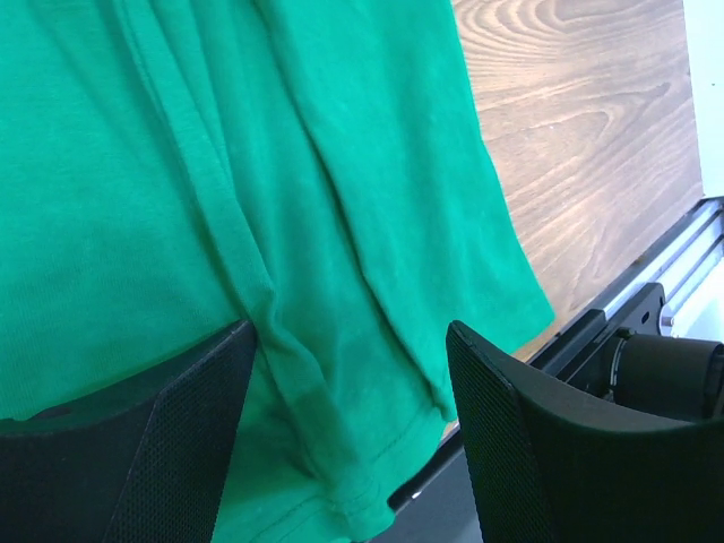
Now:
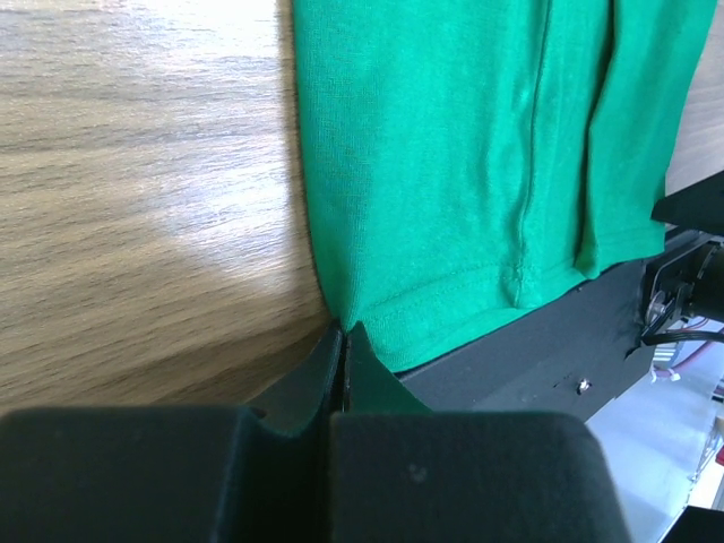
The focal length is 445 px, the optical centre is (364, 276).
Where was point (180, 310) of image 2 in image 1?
out of view
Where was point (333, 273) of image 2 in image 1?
out of view
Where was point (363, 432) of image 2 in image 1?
on the gripper
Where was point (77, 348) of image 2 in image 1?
out of view
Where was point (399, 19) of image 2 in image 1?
out of view
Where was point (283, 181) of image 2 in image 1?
out of view
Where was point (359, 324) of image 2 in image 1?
moved
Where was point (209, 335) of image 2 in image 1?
out of view
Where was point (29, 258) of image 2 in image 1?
out of view
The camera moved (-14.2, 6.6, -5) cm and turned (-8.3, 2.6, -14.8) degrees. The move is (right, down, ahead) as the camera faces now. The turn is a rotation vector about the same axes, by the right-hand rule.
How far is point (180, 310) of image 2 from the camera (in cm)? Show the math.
Match in image 1: out of view, so can't triangulate
Depth: about 11.8 cm
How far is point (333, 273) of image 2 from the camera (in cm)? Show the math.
Match in image 1: out of view, so can't triangulate
Depth: about 14.3 cm
